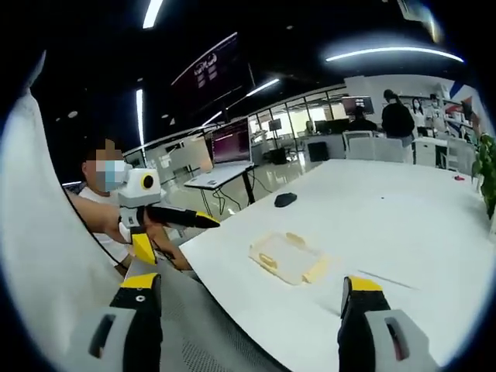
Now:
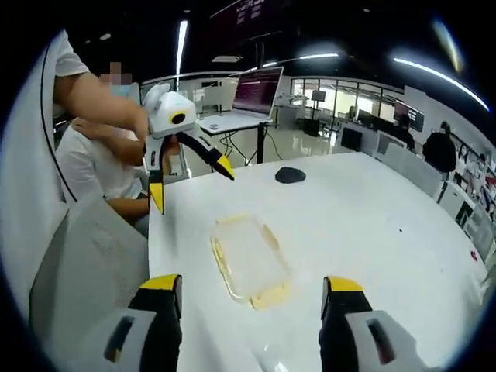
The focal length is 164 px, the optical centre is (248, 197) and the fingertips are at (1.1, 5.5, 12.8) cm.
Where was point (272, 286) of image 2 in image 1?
[312, 265]
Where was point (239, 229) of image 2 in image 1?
[271, 243]
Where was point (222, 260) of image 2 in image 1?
[273, 264]
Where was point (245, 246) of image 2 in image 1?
[280, 251]
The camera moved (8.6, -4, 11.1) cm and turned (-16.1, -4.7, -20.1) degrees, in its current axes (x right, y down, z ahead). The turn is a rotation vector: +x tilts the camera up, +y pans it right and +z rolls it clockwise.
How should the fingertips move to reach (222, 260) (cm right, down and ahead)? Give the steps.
Match in image 1: (273, 264)
Lens distortion: small
With the camera's turn undone = (273, 264) rotated by (16.1, 4.7, 20.1) degrees = (269, 222)
Shift in x = 269 - 222 = 47 px
Pixels from centre = 269 - 248 = 21 px
Depth = (focal length * move right - pixels from centre * move ahead) / shift = (164 * 8.6 - 21 * 11.1) / 47 = (1410.4 - 233.1) / 47 = 1177.3 / 47 = 25.0 cm
Right of the camera: about -4.2 cm
Down from the camera: about 10.4 cm
From the fingertips = (right, down, depth) - fingertips = (-4.2, 10.4, 25.0) - (1.1, 5.5, 12.8) = (-5.3, 4.9, 12.2) cm
Between the fingers? no
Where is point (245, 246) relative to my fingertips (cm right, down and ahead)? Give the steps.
Match in image 1: (280, 251)
Lens distortion: small
With the camera's turn undone = (280, 251) rotated by (16.1, 4.7, 20.1) degrees = (280, 214)
Shift in x = 280 - 245 = 35 px
Pixels from centre = 280 - 248 = 32 px
Depth = (focal length * move right - pixels from centre * move ahead) / shift = (164 * 8.6 - 32 * 11.1) / 35 = (1410.4 - 355.2) / 35 = 1055.2 / 35 = 30.1 cm
Right of the camera: about -0.7 cm
Down from the camera: about 9.2 cm
From the fingertips = (right, down, depth) - fingertips = (-0.7, 9.2, 30.1) - (1.1, 5.5, 12.8) = (-1.8, 3.7, 17.3) cm
Between the fingers? no
